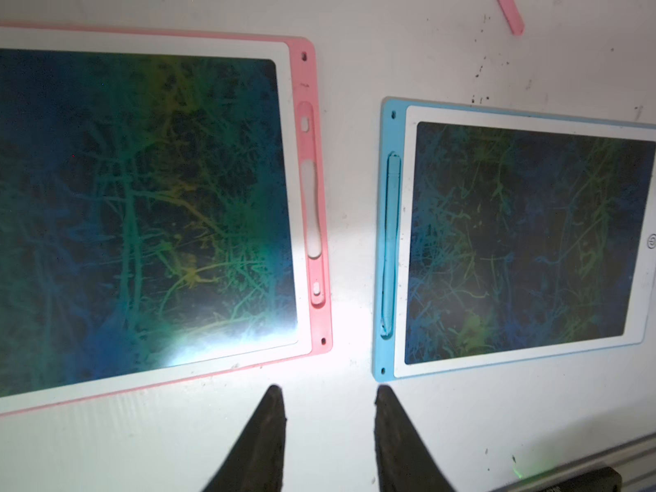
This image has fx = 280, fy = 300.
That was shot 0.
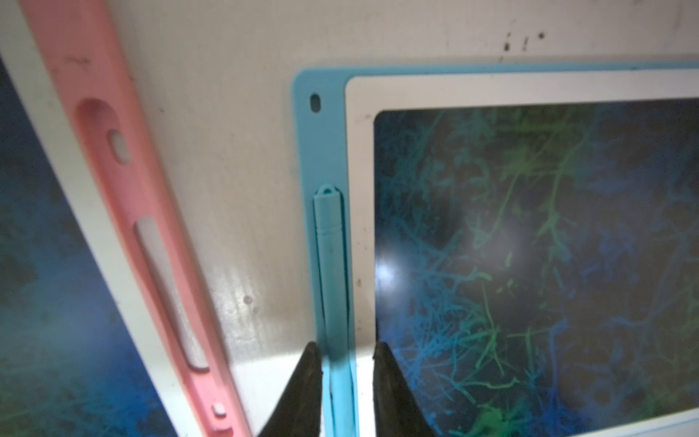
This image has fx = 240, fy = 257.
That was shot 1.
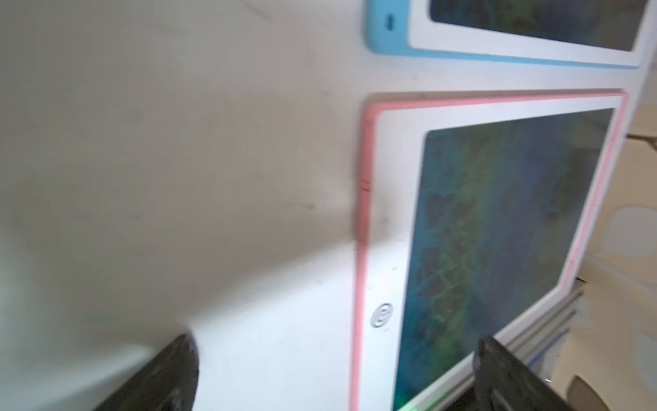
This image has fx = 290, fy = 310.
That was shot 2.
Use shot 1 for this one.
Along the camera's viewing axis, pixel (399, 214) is 79 mm out.
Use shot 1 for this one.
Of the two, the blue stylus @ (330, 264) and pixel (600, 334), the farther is pixel (600, 334).
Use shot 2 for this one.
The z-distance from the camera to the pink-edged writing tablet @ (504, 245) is 191 mm.
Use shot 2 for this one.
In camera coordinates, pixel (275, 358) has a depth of 123 mm.
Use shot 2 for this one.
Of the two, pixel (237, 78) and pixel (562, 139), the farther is pixel (562, 139).
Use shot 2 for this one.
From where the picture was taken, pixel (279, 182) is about 95 mm away.
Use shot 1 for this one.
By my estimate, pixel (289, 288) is 85 mm from the camera.
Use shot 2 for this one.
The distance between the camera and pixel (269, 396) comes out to 129 mm.
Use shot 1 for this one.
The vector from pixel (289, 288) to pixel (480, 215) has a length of 70 mm.
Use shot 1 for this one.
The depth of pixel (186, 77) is 64 mm.
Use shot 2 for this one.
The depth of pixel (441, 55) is 106 mm.
